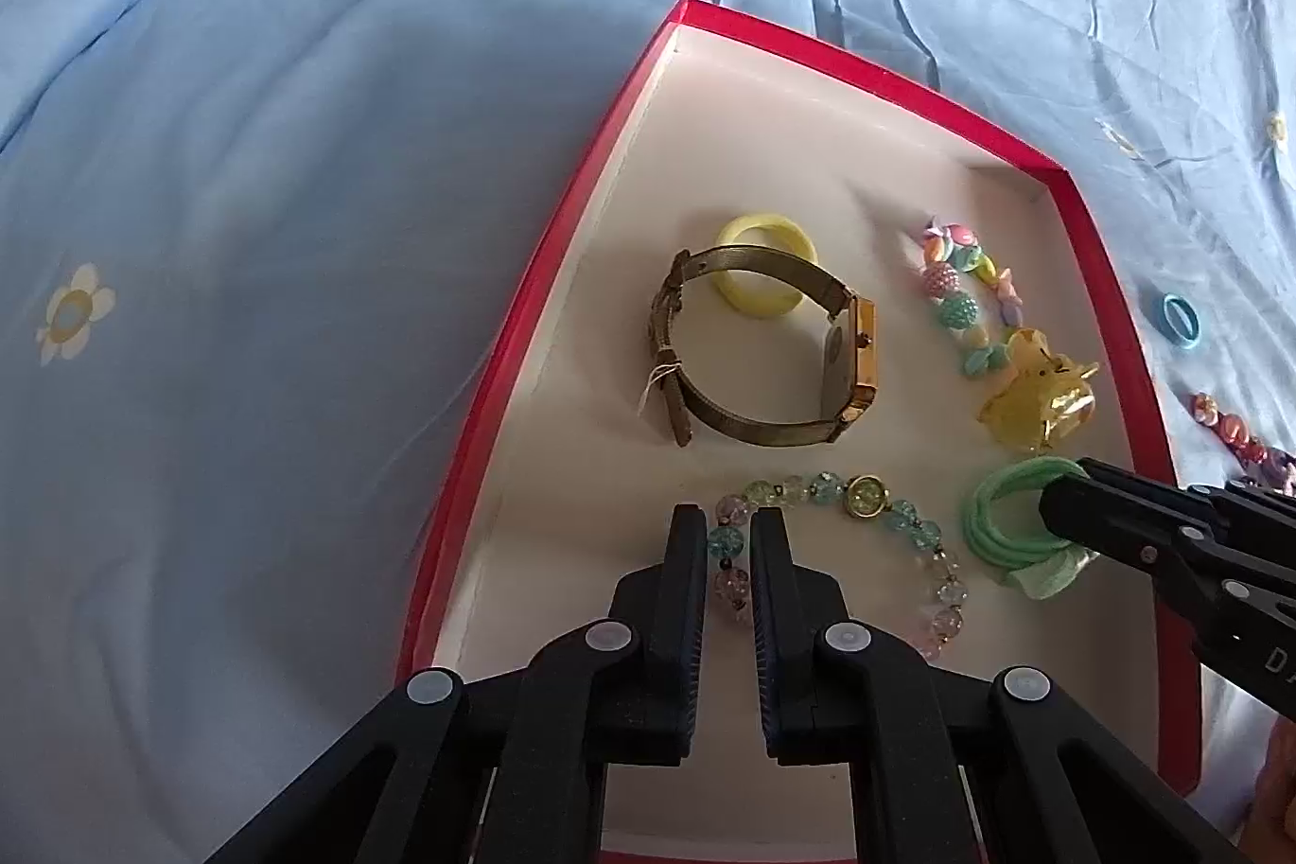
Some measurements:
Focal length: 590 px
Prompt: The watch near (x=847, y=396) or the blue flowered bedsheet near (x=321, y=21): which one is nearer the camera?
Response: The nearer one is the watch.

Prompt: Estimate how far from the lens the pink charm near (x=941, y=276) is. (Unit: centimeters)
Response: 19.5cm from the camera.

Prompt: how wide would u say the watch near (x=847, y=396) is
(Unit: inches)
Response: Looks like 2.2in.

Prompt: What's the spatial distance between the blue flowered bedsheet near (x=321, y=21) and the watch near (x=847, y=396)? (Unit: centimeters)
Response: They're about 32.4cm apart.

